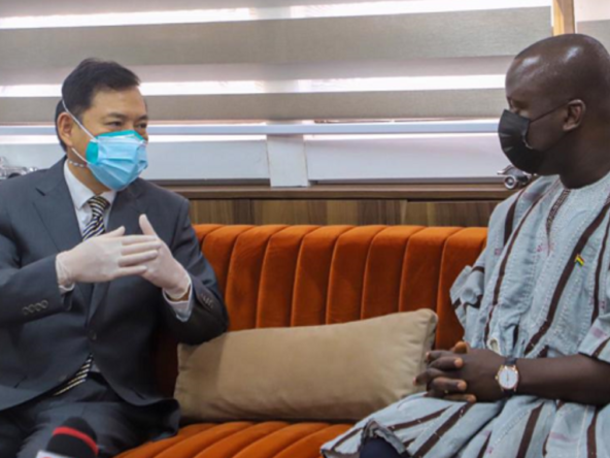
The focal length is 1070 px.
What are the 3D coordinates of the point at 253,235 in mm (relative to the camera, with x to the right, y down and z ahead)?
(-155, 20, 3243)

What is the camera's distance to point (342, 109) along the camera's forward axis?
3.70 m

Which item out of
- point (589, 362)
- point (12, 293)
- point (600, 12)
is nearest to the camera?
point (589, 362)

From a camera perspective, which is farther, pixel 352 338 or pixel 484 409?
pixel 352 338

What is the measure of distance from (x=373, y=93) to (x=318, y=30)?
293 mm

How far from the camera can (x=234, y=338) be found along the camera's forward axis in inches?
119

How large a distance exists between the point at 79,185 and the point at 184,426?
747mm

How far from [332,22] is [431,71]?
1.26 feet

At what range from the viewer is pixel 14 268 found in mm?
2878

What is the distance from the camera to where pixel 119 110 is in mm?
2971

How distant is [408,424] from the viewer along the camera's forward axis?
7.59 ft

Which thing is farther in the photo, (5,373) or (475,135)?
(475,135)

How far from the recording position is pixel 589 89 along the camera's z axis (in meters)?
2.31

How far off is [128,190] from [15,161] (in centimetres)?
135

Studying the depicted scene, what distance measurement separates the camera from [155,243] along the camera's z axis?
108 inches

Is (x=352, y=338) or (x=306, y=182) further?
(x=306, y=182)

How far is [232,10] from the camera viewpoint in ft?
12.7

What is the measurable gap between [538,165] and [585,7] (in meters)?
1.19

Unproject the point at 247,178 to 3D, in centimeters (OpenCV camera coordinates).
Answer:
(-21, -18, 393)

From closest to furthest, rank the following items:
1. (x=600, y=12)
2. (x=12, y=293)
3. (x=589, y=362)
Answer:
(x=589, y=362), (x=12, y=293), (x=600, y=12)

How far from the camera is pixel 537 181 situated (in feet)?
8.55

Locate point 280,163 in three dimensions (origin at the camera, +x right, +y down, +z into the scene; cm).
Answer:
(-9, -24, 383)

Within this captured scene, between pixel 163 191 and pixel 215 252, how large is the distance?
0.26m
